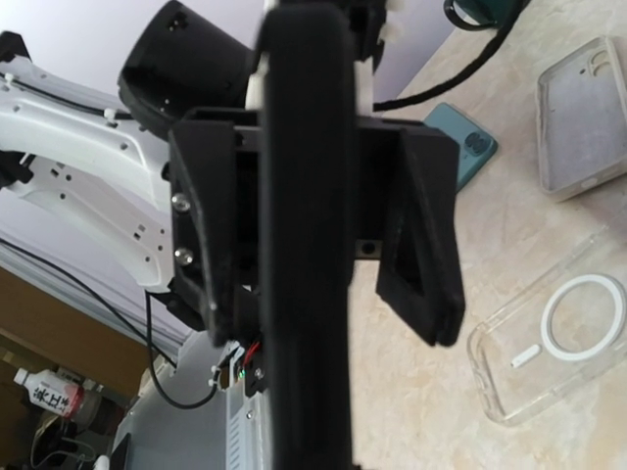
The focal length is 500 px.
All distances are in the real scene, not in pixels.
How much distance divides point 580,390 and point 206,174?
0.228 metres

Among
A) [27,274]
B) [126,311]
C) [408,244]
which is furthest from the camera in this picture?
[126,311]

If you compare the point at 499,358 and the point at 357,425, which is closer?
the point at 499,358

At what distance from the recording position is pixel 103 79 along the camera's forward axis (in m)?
0.670

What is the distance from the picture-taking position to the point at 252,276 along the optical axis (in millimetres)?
197

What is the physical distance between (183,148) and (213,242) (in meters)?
0.040

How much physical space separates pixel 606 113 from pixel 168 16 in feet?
0.993

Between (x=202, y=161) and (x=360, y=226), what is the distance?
0.079m

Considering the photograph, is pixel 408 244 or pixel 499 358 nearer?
pixel 408 244

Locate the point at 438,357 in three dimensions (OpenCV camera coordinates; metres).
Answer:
(0.094, 0.089, 0.352)

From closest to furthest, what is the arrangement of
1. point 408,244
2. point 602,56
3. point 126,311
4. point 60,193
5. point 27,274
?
point 408,244, point 602,56, point 60,193, point 27,274, point 126,311

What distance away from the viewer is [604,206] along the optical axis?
294mm

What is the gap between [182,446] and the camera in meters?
0.636

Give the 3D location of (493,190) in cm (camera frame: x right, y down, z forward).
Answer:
(15.3, -3.7, 40.1)

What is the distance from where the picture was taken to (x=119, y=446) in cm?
83.3

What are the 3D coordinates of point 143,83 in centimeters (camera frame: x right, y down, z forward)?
(-8.2, -7.5, 23.5)

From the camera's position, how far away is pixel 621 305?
9.79 inches

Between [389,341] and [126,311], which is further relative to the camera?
[126,311]

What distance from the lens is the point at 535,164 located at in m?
0.372

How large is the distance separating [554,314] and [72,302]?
0.753 m

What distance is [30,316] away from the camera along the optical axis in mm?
1558

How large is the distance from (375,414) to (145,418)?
0.600 meters

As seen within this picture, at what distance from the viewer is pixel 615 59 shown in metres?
0.340
